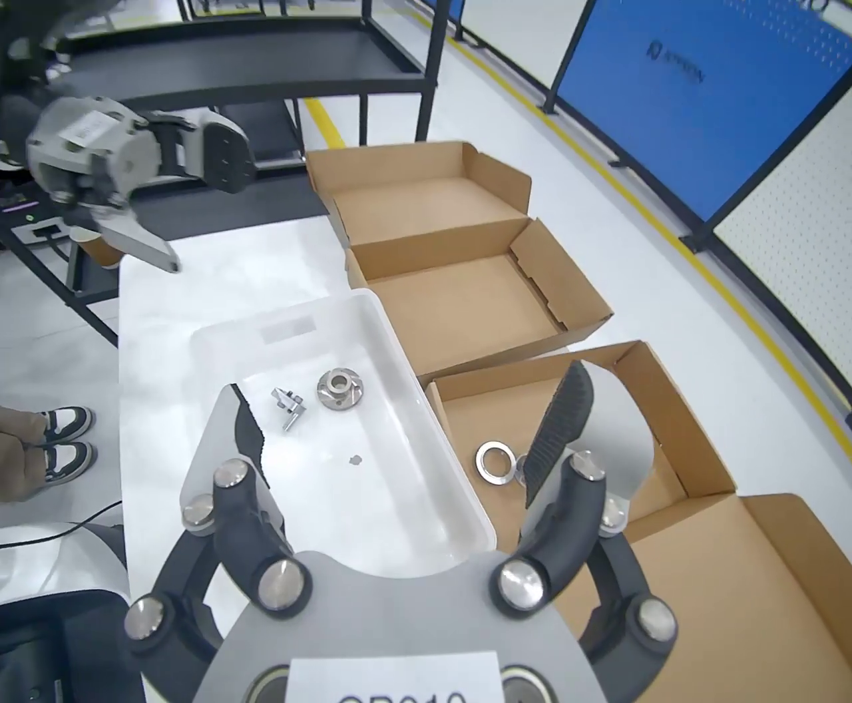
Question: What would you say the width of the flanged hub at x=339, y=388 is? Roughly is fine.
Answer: about 5cm

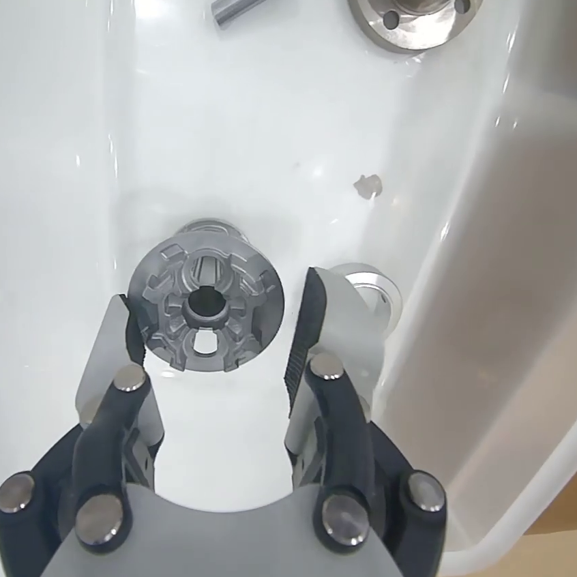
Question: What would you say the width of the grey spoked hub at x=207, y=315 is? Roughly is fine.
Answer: about 5cm

